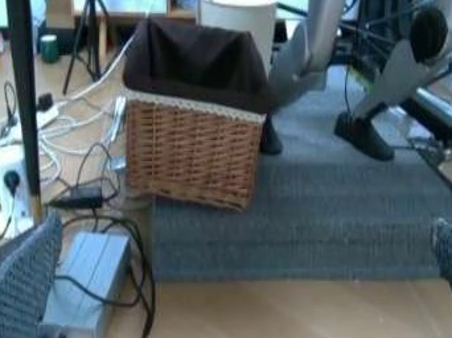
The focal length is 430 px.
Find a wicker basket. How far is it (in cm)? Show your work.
Position in the image: (192, 149)
Edge pixels: (127, 140), (256, 162)
Size in the image = √((256 - 127)² + (162 - 140)²) = 131 px
Actual size ≈ 29.1 cm
Depth = focal length · actual size / size in the image = 430 · 29.1 / 131 = 95.5 cm
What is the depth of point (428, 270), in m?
1.030
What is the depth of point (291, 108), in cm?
148.4
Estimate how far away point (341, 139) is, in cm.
131.5
